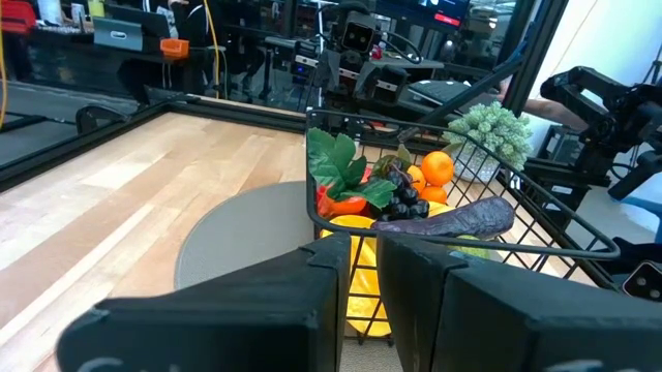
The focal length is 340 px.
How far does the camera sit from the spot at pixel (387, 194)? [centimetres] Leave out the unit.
24.2
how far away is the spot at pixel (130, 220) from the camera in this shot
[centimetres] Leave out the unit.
36.8
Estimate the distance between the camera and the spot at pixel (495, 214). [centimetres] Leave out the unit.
30.8
